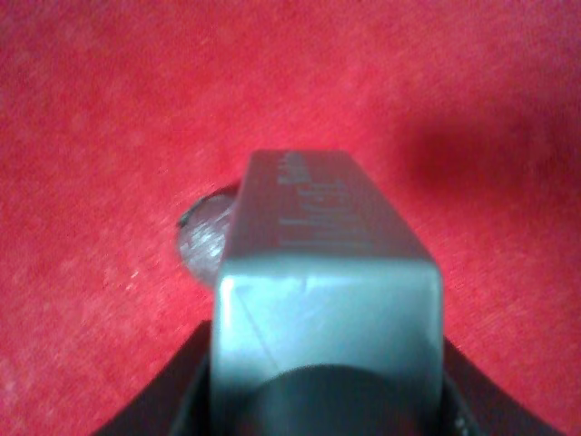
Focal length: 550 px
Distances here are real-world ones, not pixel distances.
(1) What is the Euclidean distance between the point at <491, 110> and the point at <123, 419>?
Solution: About 31.9 cm.
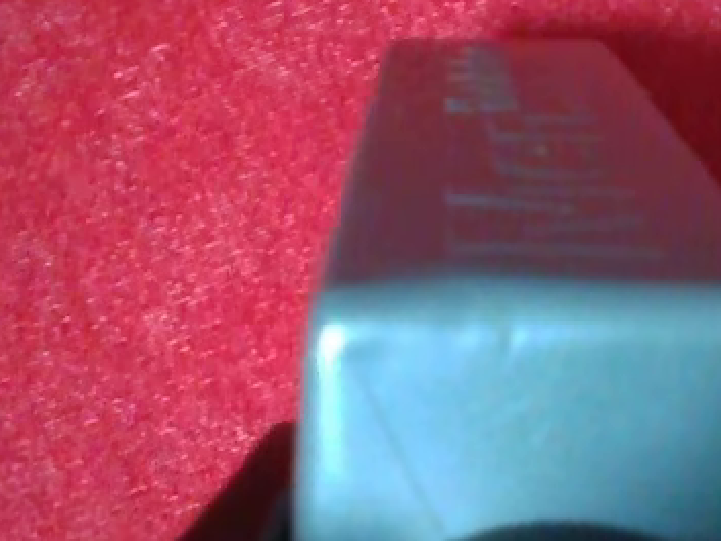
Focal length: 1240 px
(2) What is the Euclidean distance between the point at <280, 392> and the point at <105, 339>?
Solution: About 3.3 cm.
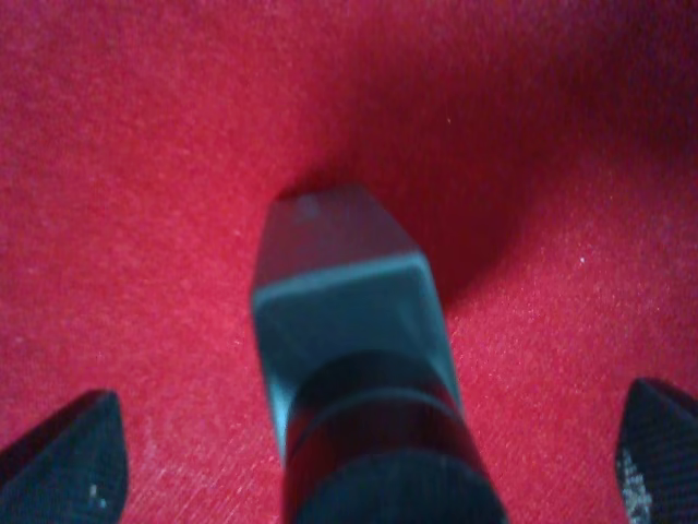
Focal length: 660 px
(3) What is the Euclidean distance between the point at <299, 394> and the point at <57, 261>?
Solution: About 13.2 cm.
